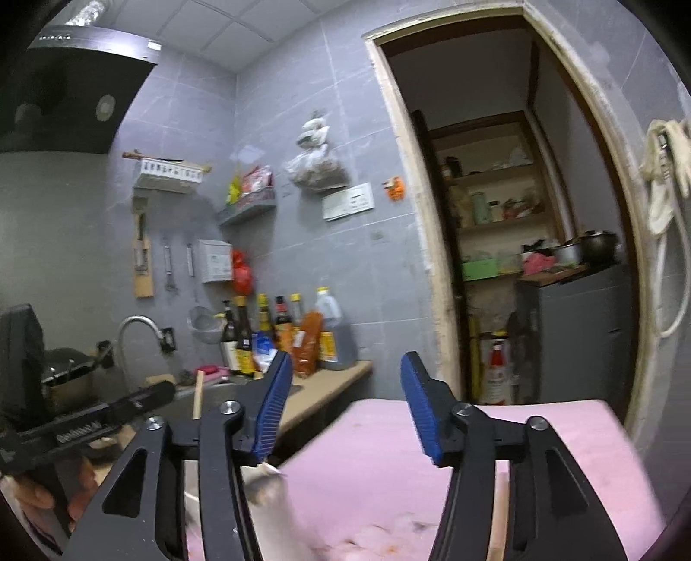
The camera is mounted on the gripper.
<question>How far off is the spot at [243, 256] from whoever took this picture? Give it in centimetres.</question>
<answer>approx. 101.3 centimetres</answer>
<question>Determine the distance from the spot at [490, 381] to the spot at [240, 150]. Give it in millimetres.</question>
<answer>approx. 1885 millimetres</answer>
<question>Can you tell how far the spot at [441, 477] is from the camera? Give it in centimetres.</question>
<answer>approx. 23.8 centimetres</answer>
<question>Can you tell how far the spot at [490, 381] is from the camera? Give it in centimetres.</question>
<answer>approx. 139.4 centimetres</answer>
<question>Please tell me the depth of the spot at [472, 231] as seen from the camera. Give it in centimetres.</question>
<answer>approx. 177.2 centimetres</answer>
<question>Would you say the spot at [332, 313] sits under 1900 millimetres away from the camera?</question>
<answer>yep</answer>
